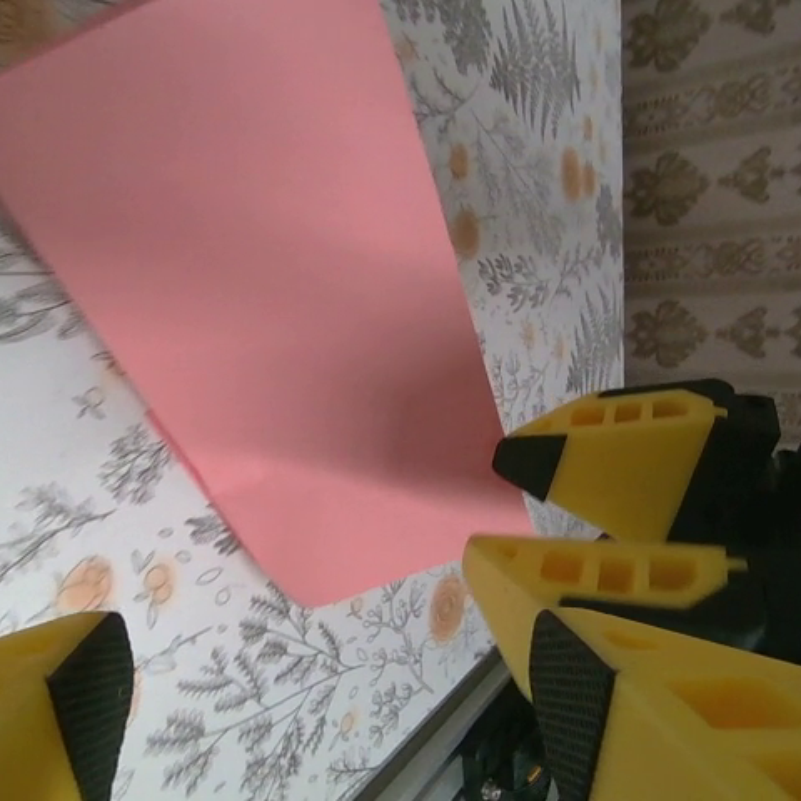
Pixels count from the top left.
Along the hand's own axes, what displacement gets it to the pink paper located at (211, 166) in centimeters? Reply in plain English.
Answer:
The hand-frame displacement from the fingertips to the pink paper located at (211, 166) is 2.9 cm left, 5.4 cm up and 9.9 cm forward.
